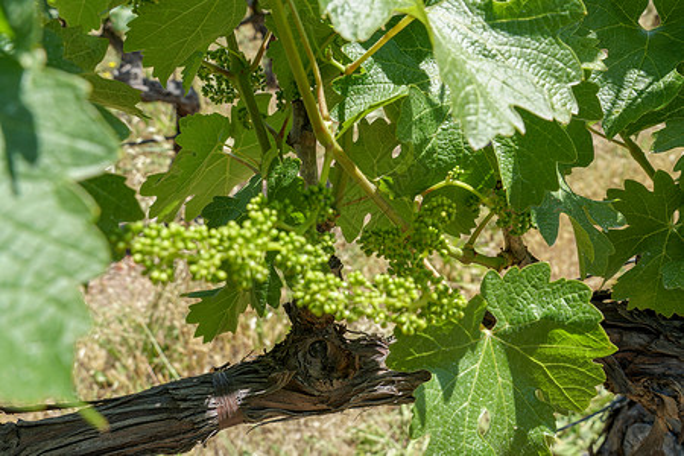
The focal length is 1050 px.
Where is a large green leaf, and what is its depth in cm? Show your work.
Position in the image: (374, 171)
Edge pixels: (351, 240), (379, 119)
Span in the image = √((379 − 351)² + (240 − 119)²) = 124 px
Real span ≈ 8.1 cm
Depth = focal length × real span / span in the image = 1050 × 8.1 / 124 = 68.6 cm
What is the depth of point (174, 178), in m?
0.69
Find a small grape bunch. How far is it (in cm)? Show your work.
Position in the image: (221, 81)
Edge pixels: (198, 70), (265, 88)
Span in the image = √((265 − 198)² + (88 − 70)²) = 69 px
Real span ≈ 4.6 cm
Depth = focal length × real span / span in the image = 1050 × 4.6 / 69 = 70.0 cm
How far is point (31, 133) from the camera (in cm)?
39.8
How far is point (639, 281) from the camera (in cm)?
71.7
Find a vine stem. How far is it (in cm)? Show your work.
Position in the image: (247, 93)
Edge pixels: (228, 34), (266, 152)
Span in the image = √((266 − 228)² + (152 − 34)²) = 124 px
Real span ≈ 7.9 cm
Depth = focal length × real span / span in the image = 1050 × 7.9 / 124 = 66.9 cm
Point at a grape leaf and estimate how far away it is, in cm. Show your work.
Position in the image: (438, 155)
Edge pixels: (409, 88), (470, 228)
Span in the image = √((470 − 409)² + (228 − 88)²) = 153 px
Real span ≈ 8.5 cm
Depth = focal length × real span / span in the image = 1050 × 8.5 / 153 = 58.3 cm
